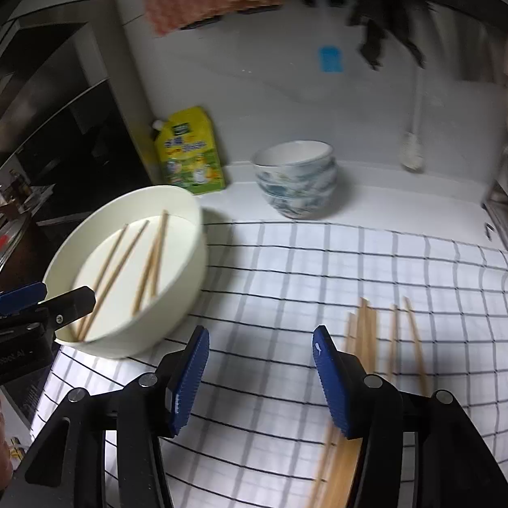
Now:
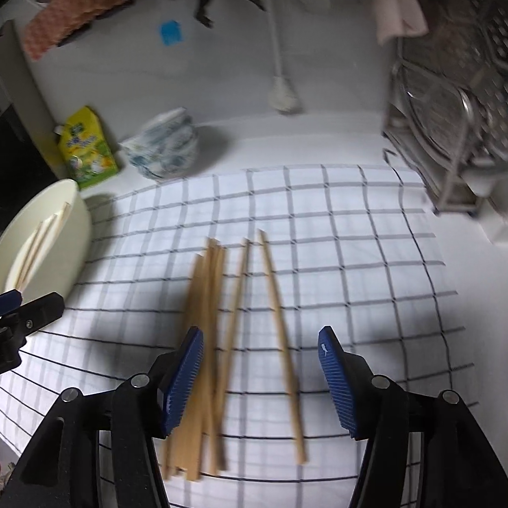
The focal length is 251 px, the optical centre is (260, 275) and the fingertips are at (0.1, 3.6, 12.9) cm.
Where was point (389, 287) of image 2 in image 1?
[493, 361]
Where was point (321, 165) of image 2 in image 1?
[452, 240]
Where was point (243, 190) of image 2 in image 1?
[388, 252]
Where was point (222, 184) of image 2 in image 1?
[367, 239]
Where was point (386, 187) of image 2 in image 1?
[497, 270]
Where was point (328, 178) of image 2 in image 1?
[460, 255]
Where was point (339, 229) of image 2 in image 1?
[463, 306]
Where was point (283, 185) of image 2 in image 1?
[422, 254]
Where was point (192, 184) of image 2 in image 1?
[334, 231]
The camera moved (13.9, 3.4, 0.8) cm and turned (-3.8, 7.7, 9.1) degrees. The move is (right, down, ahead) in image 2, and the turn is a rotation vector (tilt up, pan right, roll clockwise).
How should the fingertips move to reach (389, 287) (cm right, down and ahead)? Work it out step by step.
Same point in image 1: (493, 361)
Lens distortion: too large to triangulate
Estimated depth ≈ 22.2 cm
Right of the camera ≈ 12.5 cm
Down from the camera ≈ 1.2 cm
Offset = (right, down, depth) - fingertips = (12.5, 1.2, 22.2) - (0.1, 3.6, 12.9) = (12.4, -2.4, 9.3) cm
Is that point where the fingertips would close? no
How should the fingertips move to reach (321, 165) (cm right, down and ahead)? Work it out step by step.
Same point in image 1: (452, 240)
Lens distortion: too large to triangulate
Estimated depth ≈ 28.7 cm
Right of the camera ≈ 7.7 cm
Down from the camera ≈ -13.9 cm
Offset = (right, down, depth) - fingertips = (7.7, -13.9, 28.7) - (0.1, 3.6, 12.9) = (7.6, -17.5, 15.8) cm
Is that point where the fingertips would close? no
